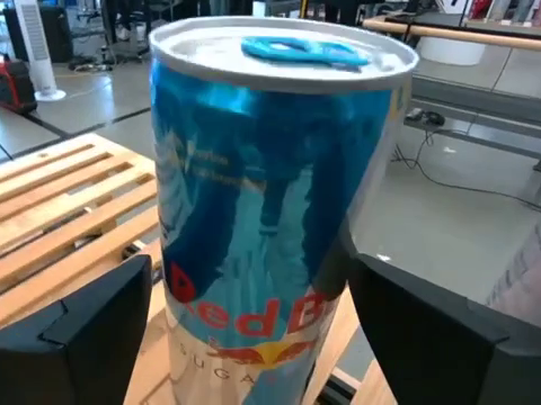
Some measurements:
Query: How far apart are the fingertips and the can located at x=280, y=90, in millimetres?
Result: 60 millimetres.
